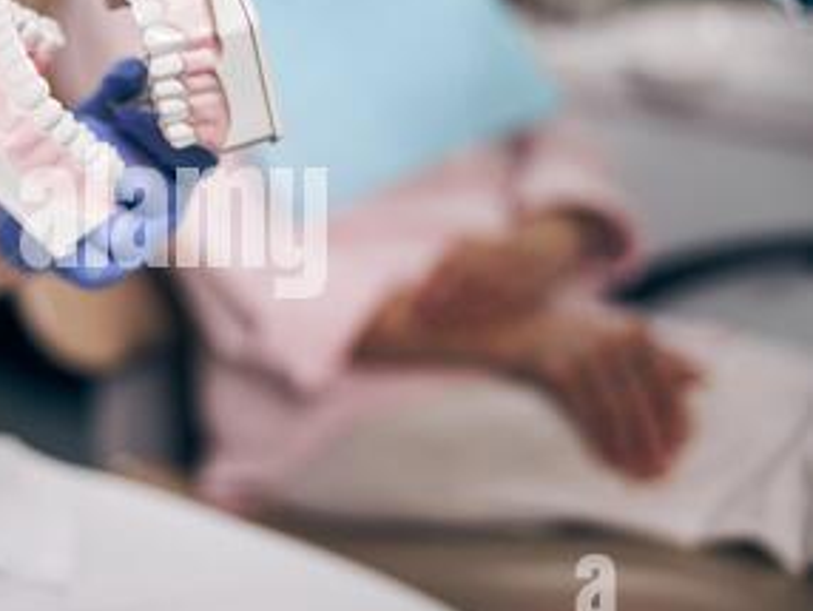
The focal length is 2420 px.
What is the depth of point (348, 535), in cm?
160.4
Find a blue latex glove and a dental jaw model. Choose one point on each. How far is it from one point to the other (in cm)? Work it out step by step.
Blue latex glove: at (132, 191), depth ≈ 114.4 cm
Dental jaw model: at (177, 52), depth ≈ 107.7 cm
Gap in the image plane ≈ 6.4 cm
Depth gap = 114.4 - 107.7 = 6.7 cm
Straight-line distance = √(gap in the image plane² + depth gap²) = √(6.4² + 6.7²) = 9.3 cm
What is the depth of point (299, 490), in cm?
164.1
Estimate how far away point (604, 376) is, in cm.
156.3
